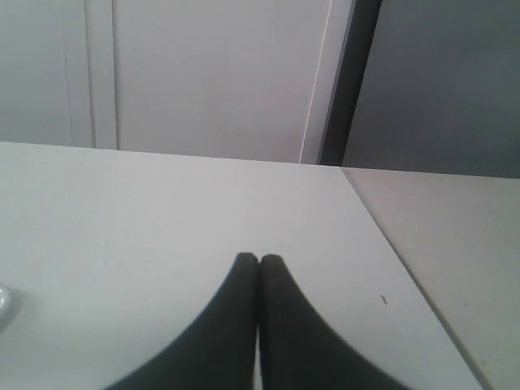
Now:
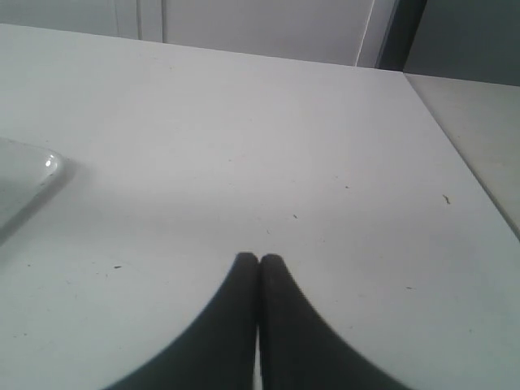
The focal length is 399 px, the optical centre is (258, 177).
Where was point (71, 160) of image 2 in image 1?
[18, 291]
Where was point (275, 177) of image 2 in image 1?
hidden
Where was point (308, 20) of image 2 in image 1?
[254, 116]
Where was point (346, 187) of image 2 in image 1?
hidden
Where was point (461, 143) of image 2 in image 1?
[395, 238]
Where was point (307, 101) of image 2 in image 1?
[254, 204]
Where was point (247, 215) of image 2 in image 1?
hidden
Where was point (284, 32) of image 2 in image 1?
[233, 126]
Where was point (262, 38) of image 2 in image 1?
[212, 133]
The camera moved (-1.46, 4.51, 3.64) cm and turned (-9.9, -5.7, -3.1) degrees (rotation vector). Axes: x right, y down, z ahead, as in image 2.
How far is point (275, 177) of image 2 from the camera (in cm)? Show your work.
Same point in image 1: hidden, so can't triangulate
Depth ≈ 42.1 cm
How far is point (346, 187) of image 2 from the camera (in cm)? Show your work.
Same point in image 1: hidden, so can't triangulate
Depth ≈ 42.1 cm
